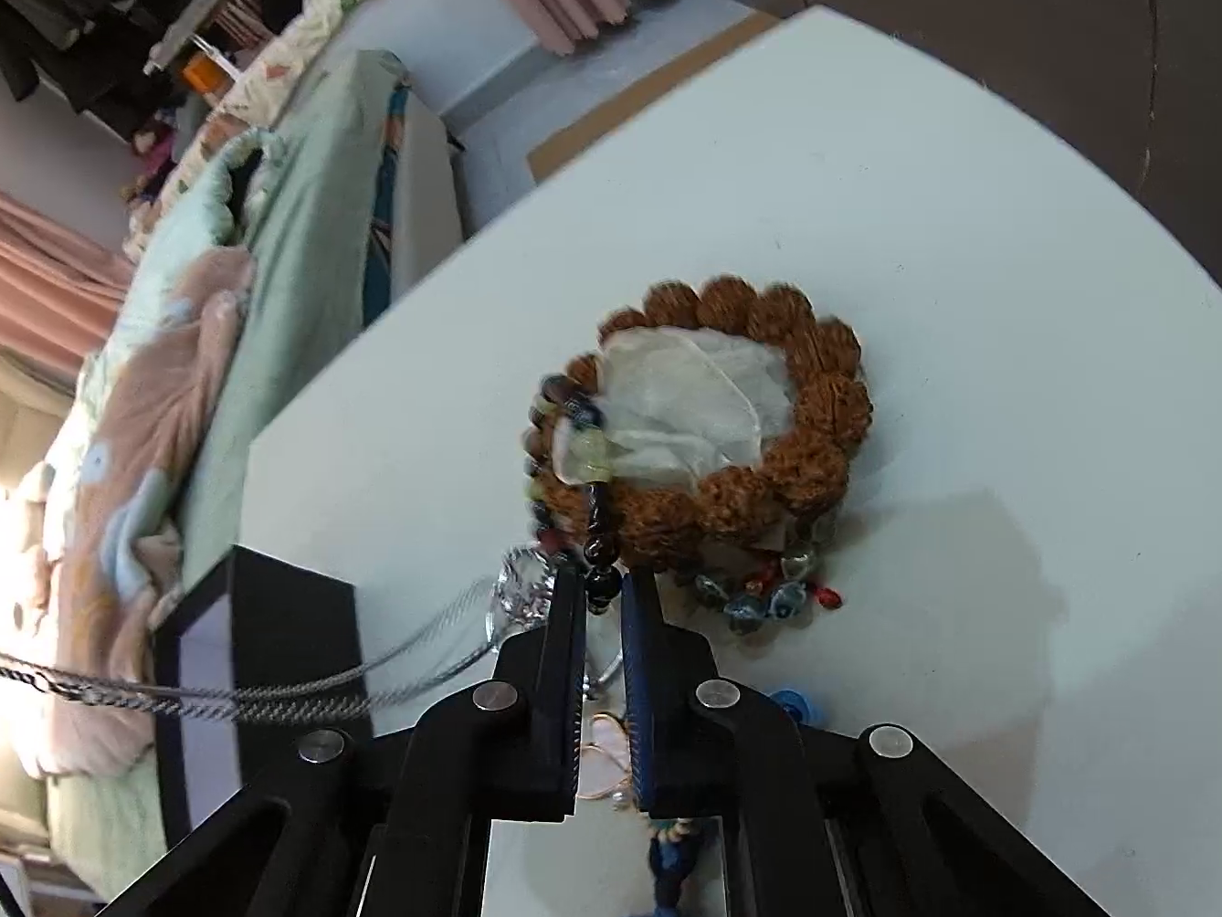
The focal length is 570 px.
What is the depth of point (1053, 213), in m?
0.11
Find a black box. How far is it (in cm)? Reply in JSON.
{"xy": [288, 636], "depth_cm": 17.7}
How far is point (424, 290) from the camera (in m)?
0.28
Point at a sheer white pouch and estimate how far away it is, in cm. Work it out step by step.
Location: (691, 399)
Endpoints: (592, 404), (791, 418)
Size in pixels = sqrt((791 - 592)^2 + (418 - 404)^2) = 199 px
Real size ≈ 4.8 cm
Depth = focal length * real size / size in pixels = 570 * 4.8 / 199 = 13.7 cm
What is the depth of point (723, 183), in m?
0.19
